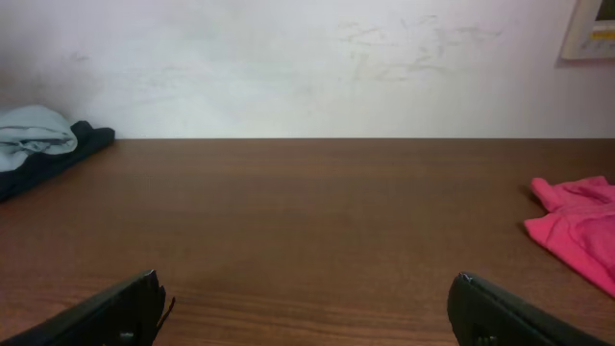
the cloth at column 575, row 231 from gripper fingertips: 37.5 cm
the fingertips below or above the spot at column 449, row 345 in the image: above
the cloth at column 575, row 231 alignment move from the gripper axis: right: 28.8 cm, down: 12.4 cm
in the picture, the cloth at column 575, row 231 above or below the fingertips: above
